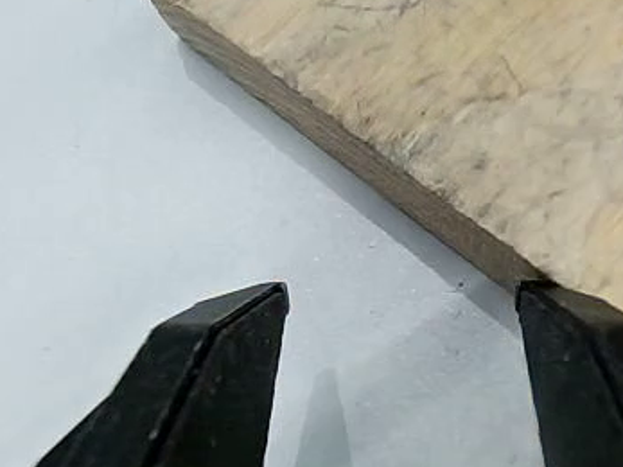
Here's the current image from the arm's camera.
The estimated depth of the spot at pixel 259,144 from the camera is 5.6 inches.
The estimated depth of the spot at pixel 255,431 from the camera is 3.3 inches.
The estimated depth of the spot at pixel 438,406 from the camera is 4.3 inches.
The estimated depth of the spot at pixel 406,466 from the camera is 4.2 inches.
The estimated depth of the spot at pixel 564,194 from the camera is 3.5 inches.
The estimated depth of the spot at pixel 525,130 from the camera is 3.8 inches.
